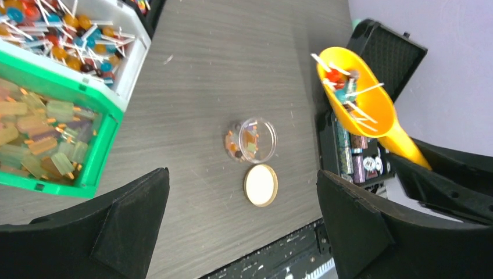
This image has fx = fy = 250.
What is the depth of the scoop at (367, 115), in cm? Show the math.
Physical size ≈ 6.4 cm
Opposite edges: (345, 128), (392, 101)
Size in the image = √((392 − 345)² + (128 − 101)²) = 54 px
Depth = focal length × physical size / size in the image = 250 × 6.4 / 54 = 29.6 cm
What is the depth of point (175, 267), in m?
0.399
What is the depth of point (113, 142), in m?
0.363
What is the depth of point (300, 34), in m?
0.667
